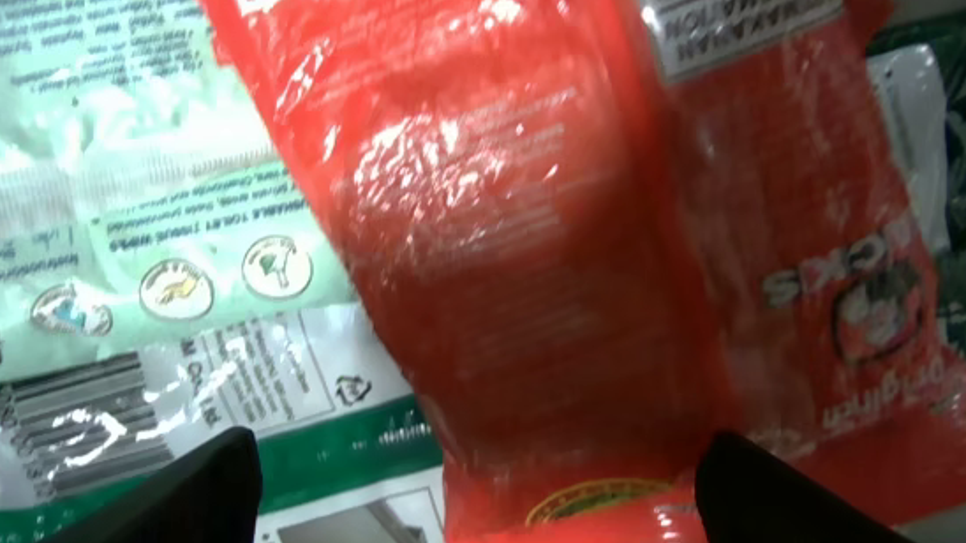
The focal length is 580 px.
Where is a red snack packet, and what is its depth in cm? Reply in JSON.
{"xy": [605, 194], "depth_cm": 8.0}
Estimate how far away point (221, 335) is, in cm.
12.0
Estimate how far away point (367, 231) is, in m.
0.085
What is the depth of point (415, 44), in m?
0.079
